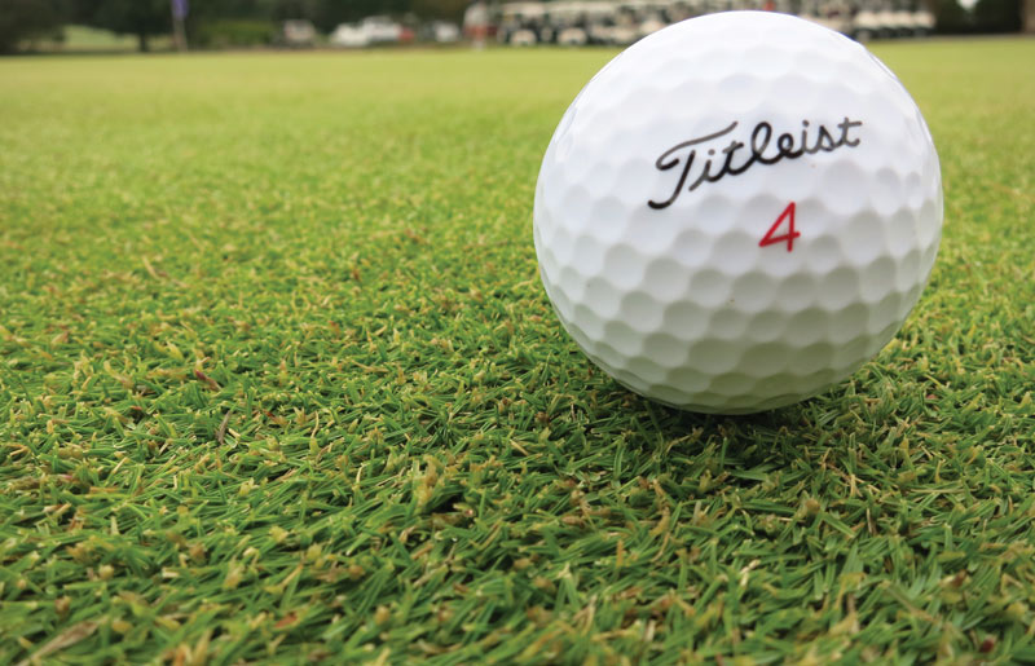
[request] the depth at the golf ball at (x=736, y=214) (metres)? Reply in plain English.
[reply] That's 0.088 m.
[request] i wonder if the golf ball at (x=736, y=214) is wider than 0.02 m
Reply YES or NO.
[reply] YES
